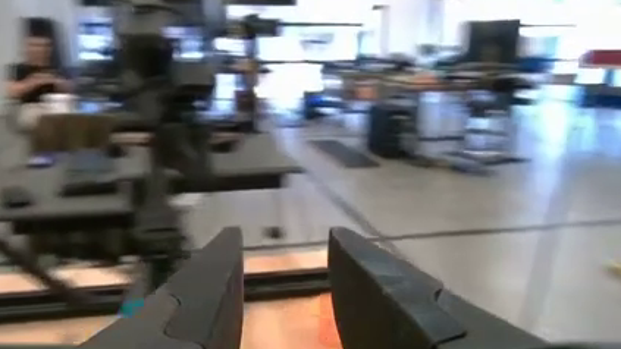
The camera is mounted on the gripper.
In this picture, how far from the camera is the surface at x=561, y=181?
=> Estimated at 15 ft.
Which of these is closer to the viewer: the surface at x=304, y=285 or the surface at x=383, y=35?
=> That's the surface at x=304, y=285.
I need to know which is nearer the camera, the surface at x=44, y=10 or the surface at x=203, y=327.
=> The surface at x=203, y=327, by the look of it.
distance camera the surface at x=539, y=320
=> Its depth is about 8 ft.
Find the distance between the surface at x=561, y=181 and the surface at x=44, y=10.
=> Best guess: 18 ft.
